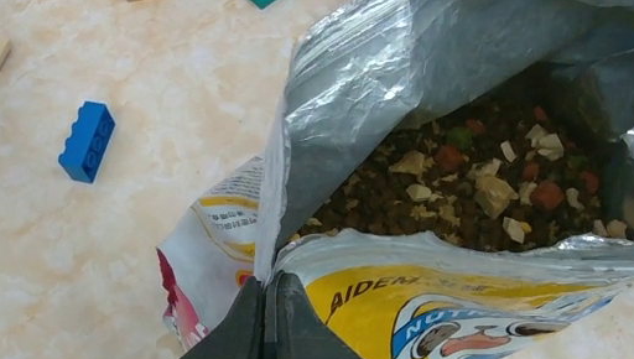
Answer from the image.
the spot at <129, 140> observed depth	48.0 centimetres
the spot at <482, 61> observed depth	21.6 centimetres
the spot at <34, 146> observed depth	47.1 centimetres
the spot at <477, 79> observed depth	22.4 centimetres
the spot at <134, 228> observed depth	44.3 centimetres
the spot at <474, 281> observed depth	17.9 centimetres
